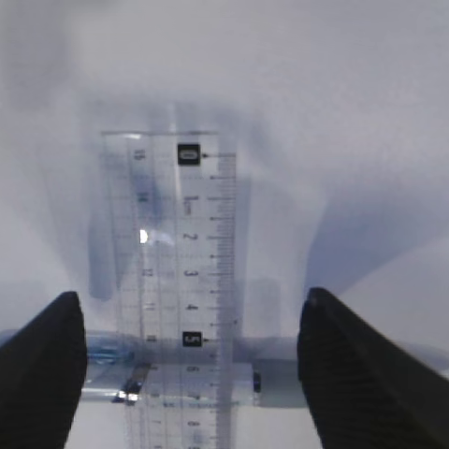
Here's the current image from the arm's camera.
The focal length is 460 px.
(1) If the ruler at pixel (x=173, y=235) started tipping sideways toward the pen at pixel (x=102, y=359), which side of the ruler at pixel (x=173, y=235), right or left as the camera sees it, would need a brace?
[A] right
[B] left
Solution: [B]
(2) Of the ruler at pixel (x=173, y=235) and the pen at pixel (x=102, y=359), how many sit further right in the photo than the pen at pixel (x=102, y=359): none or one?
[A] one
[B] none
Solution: [A]
